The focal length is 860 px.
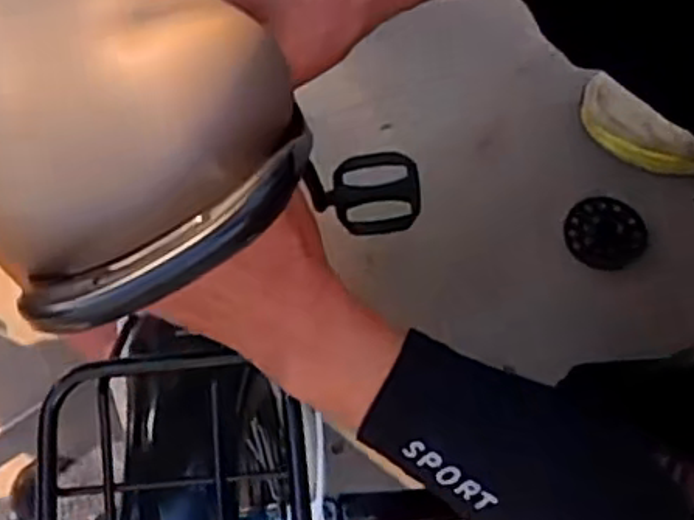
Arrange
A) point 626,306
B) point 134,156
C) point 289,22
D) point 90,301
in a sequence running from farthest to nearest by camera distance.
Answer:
point 626,306
point 289,22
point 134,156
point 90,301

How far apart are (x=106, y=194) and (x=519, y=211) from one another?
0.616 m

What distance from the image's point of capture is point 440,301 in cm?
83.8

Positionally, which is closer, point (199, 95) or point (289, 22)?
point (199, 95)

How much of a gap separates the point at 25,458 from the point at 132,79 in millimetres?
589

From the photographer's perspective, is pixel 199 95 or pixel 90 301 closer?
pixel 90 301

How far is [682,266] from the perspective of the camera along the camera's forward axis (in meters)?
0.818

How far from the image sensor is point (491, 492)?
380mm

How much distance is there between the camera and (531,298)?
0.831m

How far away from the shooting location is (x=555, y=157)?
88.0 centimetres

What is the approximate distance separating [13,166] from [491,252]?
603 millimetres

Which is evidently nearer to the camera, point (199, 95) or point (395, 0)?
point (199, 95)

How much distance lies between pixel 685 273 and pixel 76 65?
64.7 cm

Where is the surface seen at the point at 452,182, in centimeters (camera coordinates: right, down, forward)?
(10.6, -7.8, 88.1)

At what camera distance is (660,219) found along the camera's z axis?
844mm

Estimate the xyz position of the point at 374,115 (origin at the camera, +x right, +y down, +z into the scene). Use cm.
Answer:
(2.8, -14.8, 89.0)

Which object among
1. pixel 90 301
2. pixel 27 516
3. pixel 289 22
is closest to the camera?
pixel 90 301

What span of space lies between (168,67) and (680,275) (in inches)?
24.63

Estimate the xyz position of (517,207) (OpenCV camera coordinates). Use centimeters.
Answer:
(16.9, -5.2, 86.9)

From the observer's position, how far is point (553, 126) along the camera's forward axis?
88.4 centimetres

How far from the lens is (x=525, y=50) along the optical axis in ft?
2.912

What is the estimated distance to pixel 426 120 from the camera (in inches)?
35.06

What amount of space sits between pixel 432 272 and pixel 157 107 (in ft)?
1.842
